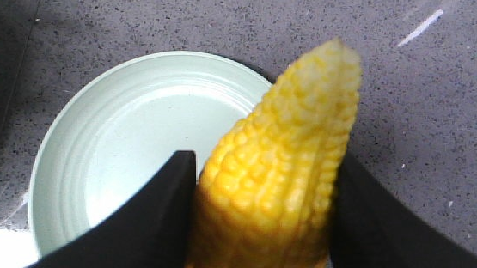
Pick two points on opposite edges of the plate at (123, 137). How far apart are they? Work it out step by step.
Real span ≈ 17.1 cm
Edge pixels: (30, 187), (251, 69)
Span in the image = √((251 - 30)² + (187 - 69)²) = 251 px
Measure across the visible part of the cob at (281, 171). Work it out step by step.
Real span ≈ 3.1 cm
Edge pixels: (210, 157), (334, 182)
Span in the image = √((334 - 210)² + (182 - 157)²) = 126 px
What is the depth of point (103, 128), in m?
0.32
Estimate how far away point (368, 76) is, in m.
0.36
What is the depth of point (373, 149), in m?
0.35
